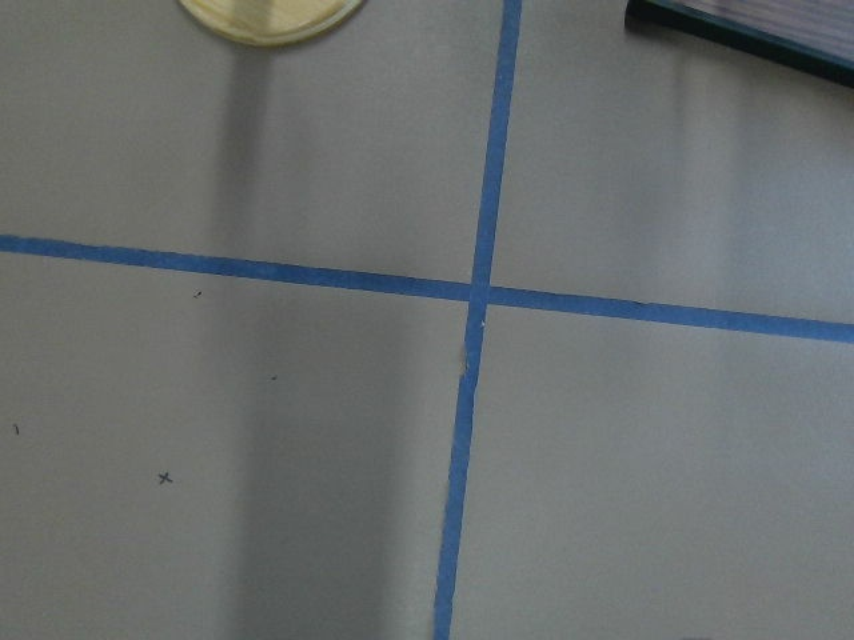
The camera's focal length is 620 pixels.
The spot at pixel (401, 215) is 0.0 centimetres above the work surface.
